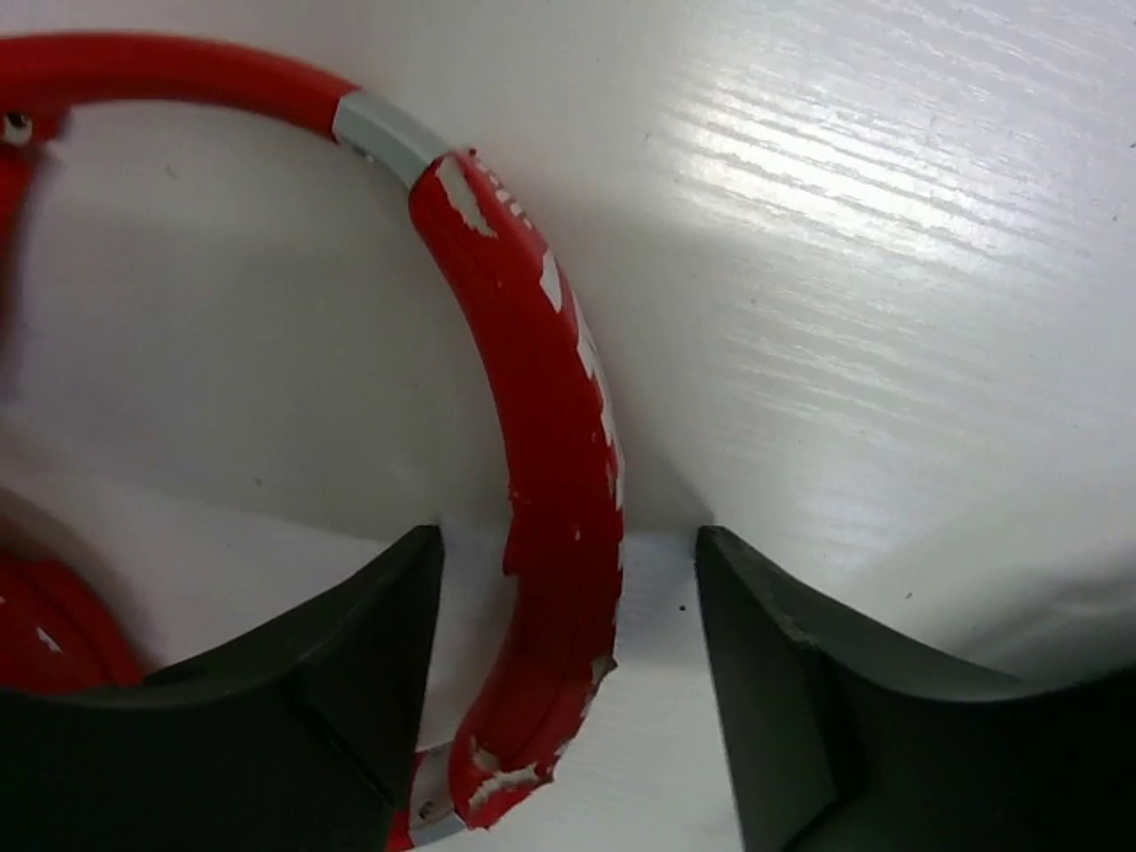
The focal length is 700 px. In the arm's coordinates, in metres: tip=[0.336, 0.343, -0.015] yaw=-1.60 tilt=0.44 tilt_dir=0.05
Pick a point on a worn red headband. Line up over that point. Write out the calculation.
Worn red headband: pixel (494, 258)
Where the gripper would land: (567, 535)
Offset right in the image ≈ -0.009 m
Offset up in the image ≈ 0.063 m
Image right, in the arm's axes = (cos(yaw), sin(yaw)) = (cos(-1.60), sin(-1.60)) = (-0.029, -1.000)
Image up, in the arm's axes = (-sin(yaw), cos(yaw)) = (1.000, -0.029)
Move = offset right × image right + offset up × image up = -0.009 × (-0.029, -1.000) + 0.063 × (1.000, -0.029) = (0.063, 0.007) m
New position = tip + move = (0.336, 0.343) + (0.063, 0.007) = (0.399, 0.350) m
Length of the move = √(0.063² + 0.007²) = 0.063 m
Lined up before moving (within 0.02 m)? 0.063 ≥ 0.02, so no
